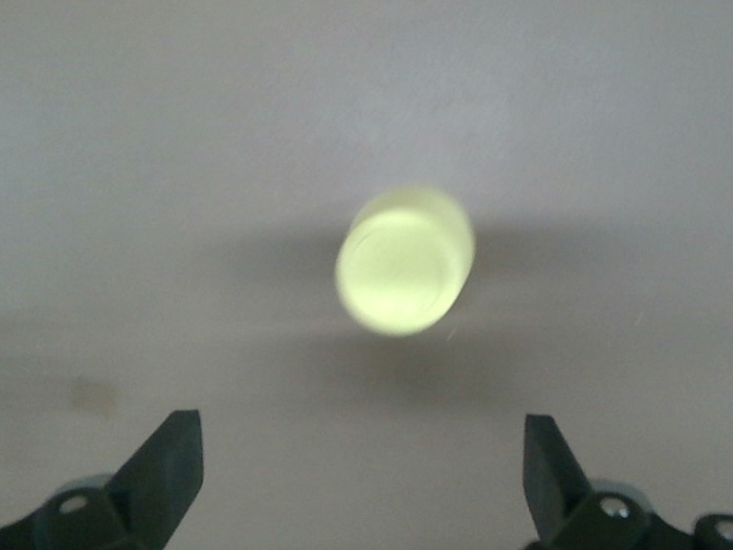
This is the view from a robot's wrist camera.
the yellow cup seen at [406, 257] distance along gripper axis ... 8.5cm
sideways and up-down gripper shift to the yellow cup seen at [406, 257] ... 1.2cm to the right / 3.7cm up
